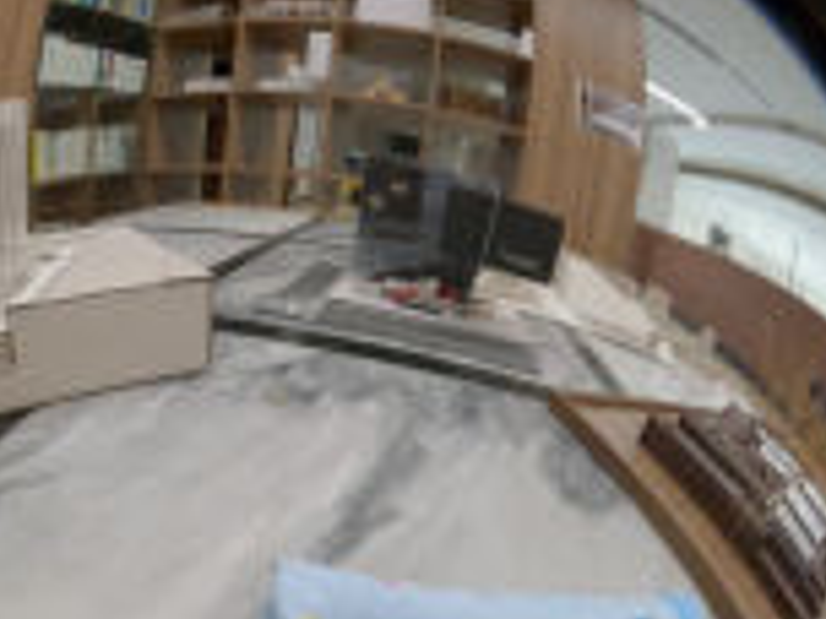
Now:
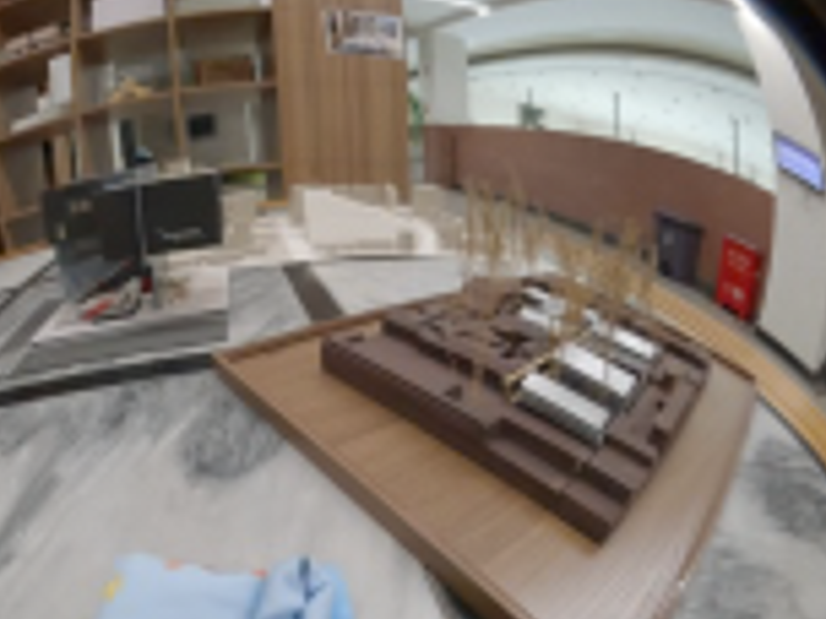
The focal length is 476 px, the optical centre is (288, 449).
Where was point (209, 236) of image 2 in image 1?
[541, 272]
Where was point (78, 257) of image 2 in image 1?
[378, 235]
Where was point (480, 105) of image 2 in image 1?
[679, 216]
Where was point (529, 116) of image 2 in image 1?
[718, 240]
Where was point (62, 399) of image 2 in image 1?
[392, 368]
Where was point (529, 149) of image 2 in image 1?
[714, 274]
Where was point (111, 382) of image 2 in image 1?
[444, 373]
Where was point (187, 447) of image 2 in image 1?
[550, 468]
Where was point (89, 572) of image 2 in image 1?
[495, 561]
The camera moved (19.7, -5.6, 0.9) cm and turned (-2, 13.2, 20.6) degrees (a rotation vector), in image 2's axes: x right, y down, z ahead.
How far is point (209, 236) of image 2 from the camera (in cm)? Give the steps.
In image 1: (541, 272)
Lens distortion: too large to triangulate
Depth ~ 54.0 cm
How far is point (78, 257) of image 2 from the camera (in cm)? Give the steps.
In image 1: (378, 235)
Lens distortion: too large to triangulate
Depth ~ 65.4 cm
